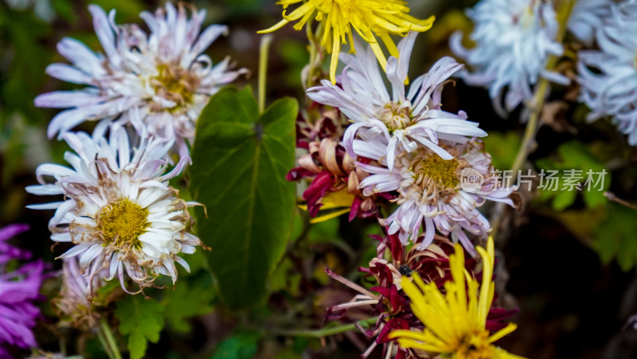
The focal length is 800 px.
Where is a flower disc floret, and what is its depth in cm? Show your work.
Pixel: (123, 222)
Edge pixels: (97, 222), (150, 223)
Size in the image = √((150 - 97)² + (223 - 222)²) = 53 px
Real size ≈ 1.8 cm
Depth = focal length · real size / size in the image = 800 · 1.8 / 53 = 27.2 cm
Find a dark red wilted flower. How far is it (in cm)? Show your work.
Pixel: (330, 169)
Edge pixels: (302, 116), (350, 220)
Size in the image = √((350 - 302)² + (220 - 116)²) = 115 px
Real size ≈ 4.0 cm
Depth = focal length · real size / size in the image = 800 · 4.0 / 115 = 27.8 cm
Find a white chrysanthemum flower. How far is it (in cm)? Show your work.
Pixel: (396, 107)
Edge pixels: (309, 89), (486, 132)
Size in the image = √((486 - 309)² + (132 - 89)²) = 182 px
Real size ≈ 6.1 cm
Depth = focal length · real size / size in the image = 800 · 6.1 / 182 = 26.8 cm
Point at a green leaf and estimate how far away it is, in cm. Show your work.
Pixel: (244, 191)
Edge pixels: (243, 307), (246, 88)
Size in the image = √((246 - 243)² + (307 - 88)²) = 219 px
Real size ≈ 8.4 cm
Depth = focal length · real size / size in the image = 800 · 8.4 / 219 = 30.7 cm
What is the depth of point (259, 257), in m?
0.314
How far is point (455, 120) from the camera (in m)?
0.262
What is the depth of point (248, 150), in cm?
31.1
